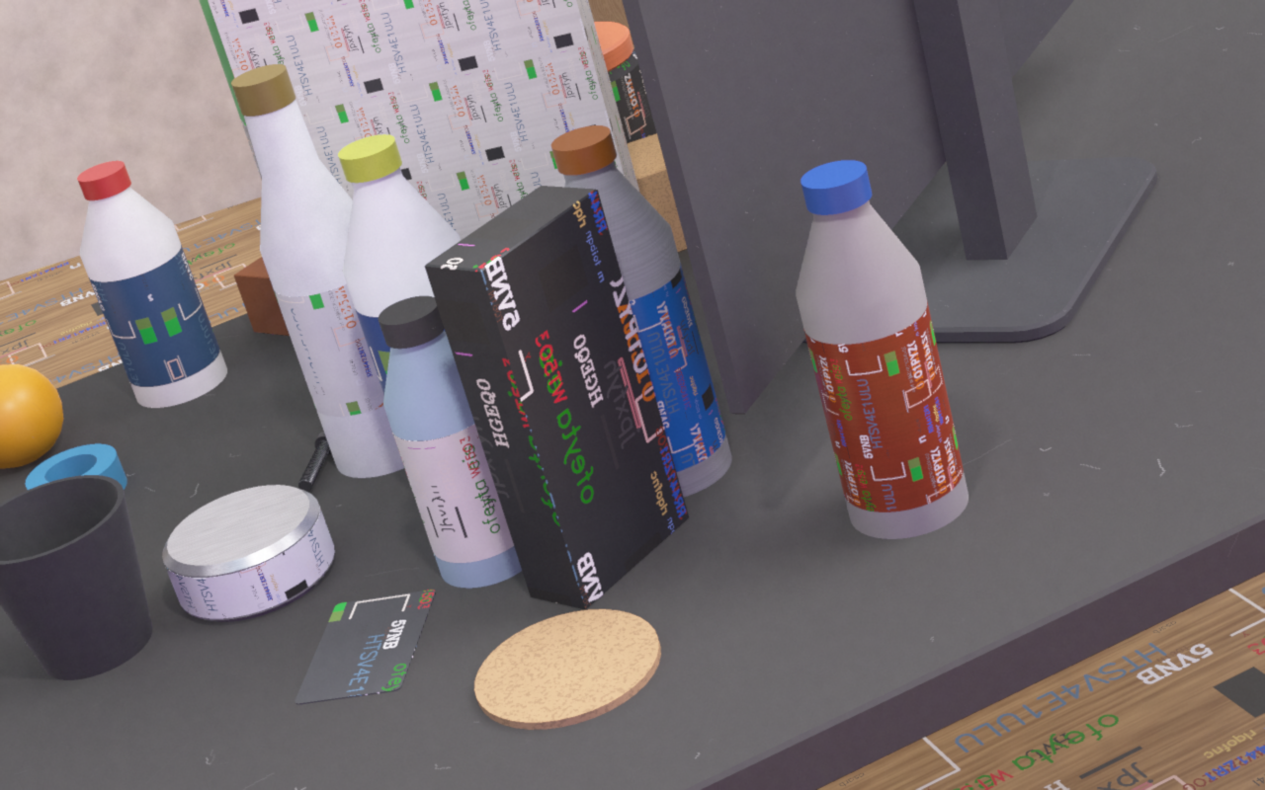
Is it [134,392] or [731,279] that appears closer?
[731,279]

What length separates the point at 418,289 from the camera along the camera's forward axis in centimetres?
114.5

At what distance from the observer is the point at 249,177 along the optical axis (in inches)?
143.58

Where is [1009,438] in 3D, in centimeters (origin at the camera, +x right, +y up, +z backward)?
(18.8, -2.2, -112.8)

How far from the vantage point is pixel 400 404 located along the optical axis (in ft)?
3.578

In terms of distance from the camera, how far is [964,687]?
97.7 centimetres

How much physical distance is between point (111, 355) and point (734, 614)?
7.581ft

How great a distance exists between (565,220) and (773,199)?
0.361 feet

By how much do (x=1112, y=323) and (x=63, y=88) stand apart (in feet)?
8.590

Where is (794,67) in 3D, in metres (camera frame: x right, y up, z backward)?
(0.079, 0.160, -1.108)

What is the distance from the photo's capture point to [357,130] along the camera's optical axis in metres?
1.272

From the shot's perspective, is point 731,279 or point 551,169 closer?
point 731,279

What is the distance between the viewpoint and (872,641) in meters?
1.001

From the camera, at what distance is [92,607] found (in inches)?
44.38

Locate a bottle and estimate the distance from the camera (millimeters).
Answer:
[876, 362], 1028 millimeters

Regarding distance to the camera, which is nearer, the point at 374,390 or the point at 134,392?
the point at 374,390

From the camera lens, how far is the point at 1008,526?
3.465 feet

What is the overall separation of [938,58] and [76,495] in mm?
518
